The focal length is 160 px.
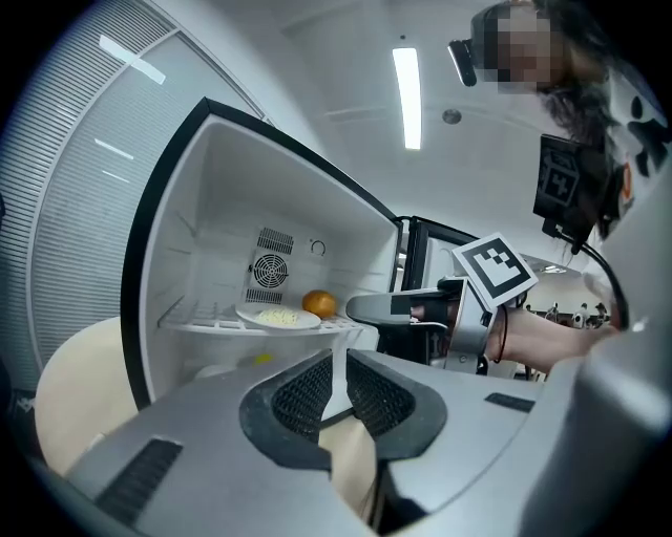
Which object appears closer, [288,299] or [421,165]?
[288,299]

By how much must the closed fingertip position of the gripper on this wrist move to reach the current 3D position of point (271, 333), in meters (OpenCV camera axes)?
(-0.102, 0.037, 0.097)

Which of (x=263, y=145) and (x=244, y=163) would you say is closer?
(x=263, y=145)

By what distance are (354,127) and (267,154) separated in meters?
2.446

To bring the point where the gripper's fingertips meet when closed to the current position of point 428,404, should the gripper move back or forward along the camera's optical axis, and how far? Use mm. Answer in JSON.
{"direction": "back", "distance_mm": 66}

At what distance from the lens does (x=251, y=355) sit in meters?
0.322

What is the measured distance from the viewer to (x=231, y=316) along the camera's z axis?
21.7cm

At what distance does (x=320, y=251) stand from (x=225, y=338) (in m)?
0.326

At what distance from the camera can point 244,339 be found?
31.5 cm

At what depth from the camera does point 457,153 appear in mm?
1592

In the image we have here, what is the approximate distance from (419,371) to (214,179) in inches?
13.03

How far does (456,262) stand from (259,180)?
0.289 meters

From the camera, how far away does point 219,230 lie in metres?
0.282

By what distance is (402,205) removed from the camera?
2339 millimetres

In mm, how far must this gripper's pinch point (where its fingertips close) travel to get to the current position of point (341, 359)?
310

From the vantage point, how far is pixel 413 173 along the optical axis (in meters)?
2.199

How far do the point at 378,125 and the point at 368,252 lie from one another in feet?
7.737

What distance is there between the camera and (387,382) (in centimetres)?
6.6

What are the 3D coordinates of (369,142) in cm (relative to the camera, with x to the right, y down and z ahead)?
(46.4, -189.0, 195.1)

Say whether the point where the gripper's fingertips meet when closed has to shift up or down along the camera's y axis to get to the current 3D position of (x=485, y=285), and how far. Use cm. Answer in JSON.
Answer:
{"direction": "up", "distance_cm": 4.0}

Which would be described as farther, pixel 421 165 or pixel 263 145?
pixel 421 165

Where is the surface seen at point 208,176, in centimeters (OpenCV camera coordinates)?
(-18.9, -13.7, 17.5)

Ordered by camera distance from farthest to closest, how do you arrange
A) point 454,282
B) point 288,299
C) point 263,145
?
point 288,299 → point 263,145 → point 454,282

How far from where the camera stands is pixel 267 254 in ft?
1.154

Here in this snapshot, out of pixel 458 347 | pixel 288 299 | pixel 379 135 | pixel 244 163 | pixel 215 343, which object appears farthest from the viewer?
pixel 379 135

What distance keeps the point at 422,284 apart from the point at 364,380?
26.6cm

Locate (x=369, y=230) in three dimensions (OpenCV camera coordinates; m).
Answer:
(0.074, -0.092, 0.361)
